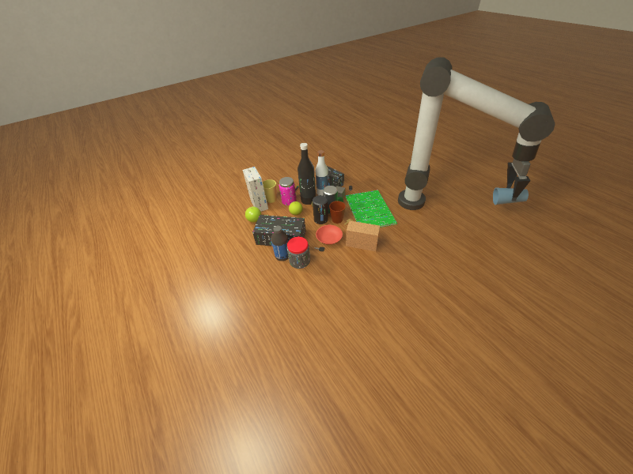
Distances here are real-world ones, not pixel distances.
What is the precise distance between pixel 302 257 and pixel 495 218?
0.891 meters

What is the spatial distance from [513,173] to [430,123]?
41.5 cm

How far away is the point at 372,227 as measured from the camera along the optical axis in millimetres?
1169

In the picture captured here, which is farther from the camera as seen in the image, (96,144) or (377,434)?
(96,144)

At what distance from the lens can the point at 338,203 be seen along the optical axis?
131.8cm

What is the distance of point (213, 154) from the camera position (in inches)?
71.20

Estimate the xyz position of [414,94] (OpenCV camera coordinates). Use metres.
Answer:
(0.771, -1.127, 2.305)

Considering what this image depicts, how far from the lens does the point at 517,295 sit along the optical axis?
1.034m

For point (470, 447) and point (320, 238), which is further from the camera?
point (320, 238)

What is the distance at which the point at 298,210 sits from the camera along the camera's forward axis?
4.415ft

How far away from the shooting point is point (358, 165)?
1650mm

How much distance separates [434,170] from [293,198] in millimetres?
790

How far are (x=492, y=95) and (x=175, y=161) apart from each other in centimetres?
164.9

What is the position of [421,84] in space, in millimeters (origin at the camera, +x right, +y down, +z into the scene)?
(359, -521, 999)

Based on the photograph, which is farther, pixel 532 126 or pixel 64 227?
pixel 64 227

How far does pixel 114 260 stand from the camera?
1.239 metres

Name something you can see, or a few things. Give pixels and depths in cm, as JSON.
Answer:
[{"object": "book", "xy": [370, 208], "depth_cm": 137.5}, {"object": "bottle", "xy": [306, 177], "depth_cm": 131.6}, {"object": "box", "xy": [255, 188], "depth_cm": 131.5}, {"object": "jar", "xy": [287, 190], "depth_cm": 136.3}]

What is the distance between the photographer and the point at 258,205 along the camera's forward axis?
1384 millimetres
